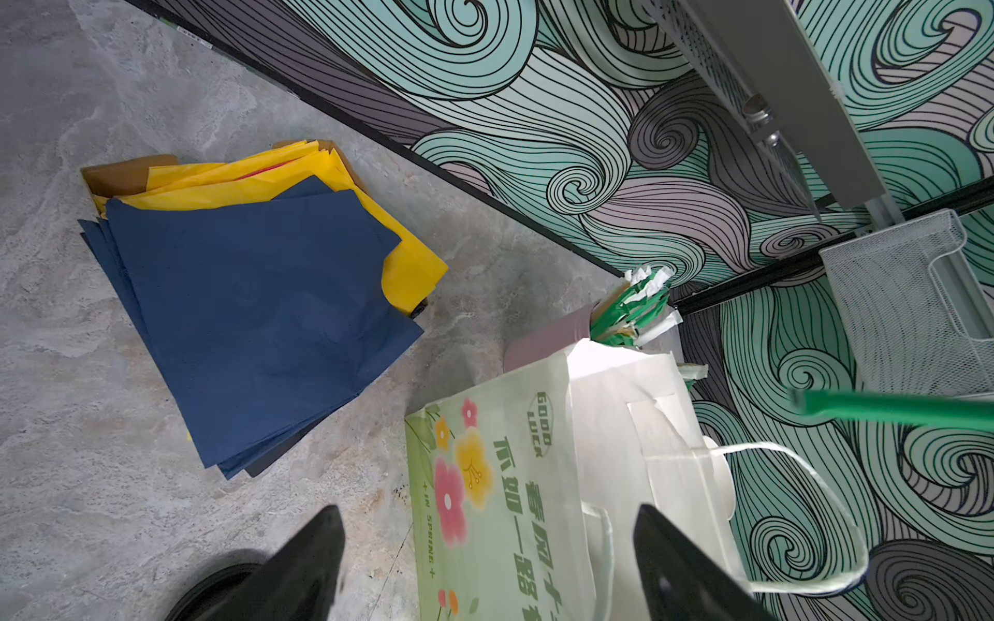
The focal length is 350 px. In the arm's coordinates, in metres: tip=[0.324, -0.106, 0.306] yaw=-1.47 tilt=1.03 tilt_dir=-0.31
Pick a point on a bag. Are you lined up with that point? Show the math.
Bag: at (540, 458)
Spot straight below the gripper: (306, 504)
Gap right in the picture ≈ 0.084 m
Gap up in the picture ≈ 0.024 m
Picture right, in the arm's axes = (cos(yaw), sin(yaw)) = (cos(-1.47), sin(-1.47)) = (0.101, -0.995)
Picture up, in the arm's axes = (-sin(yaw), cos(yaw)) = (0.995, 0.101)
Move = gap right × picture right + gap up × picture up = 0.084 × (0.101, -0.995) + 0.024 × (0.995, 0.101) = (0.032, -0.081) m
Target = tip + move = (0.324, -0.106) + (0.032, -0.081) = (0.356, -0.187) m
Length of the move = √(0.032² + (-0.081)²) = 0.087 m
Lined up (within 0.02 m)? 0.087 ≥ 0.02, so no
